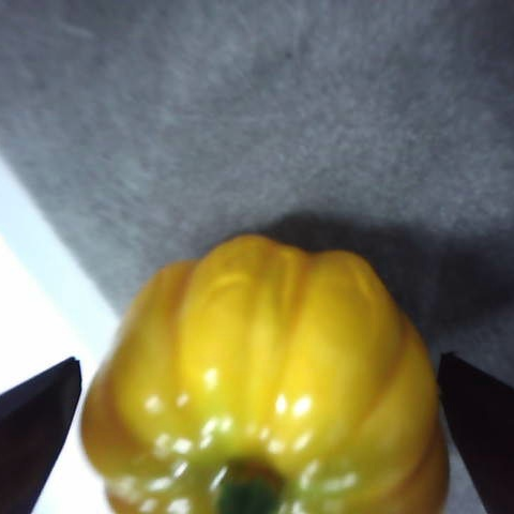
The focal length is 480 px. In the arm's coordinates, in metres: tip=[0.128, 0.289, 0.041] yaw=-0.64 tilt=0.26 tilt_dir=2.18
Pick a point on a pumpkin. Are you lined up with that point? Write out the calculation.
Pumpkin: pixel (267, 375)
Going straight down, the gripper lands at: (263, 371)
Gap right in the image: about 0.008 m
Gap up in the image: about 0.019 m
Image right, in the arm's axes = (cos(yaw), sin(yaw)) = (cos(-0.64), sin(-0.64)) = (0.802, -0.597)
Image up, in the arm's axes = (-sin(yaw), cos(yaw)) = (0.597, 0.802)
Move = gap right * image right + gap up * image up = 0.008 * (0.802, -0.597) + 0.019 * (0.597, 0.802) = (0.018, 0.010) m
Target = tip + move = (0.128, 0.289) + (0.018, 0.010) = (0.146, 0.299) m
Distance to move = sqrt(0.018^2 + 0.010^2) = 0.021 m
Lined up (within 0.02 m)? 0.021 >= 0.02, so no
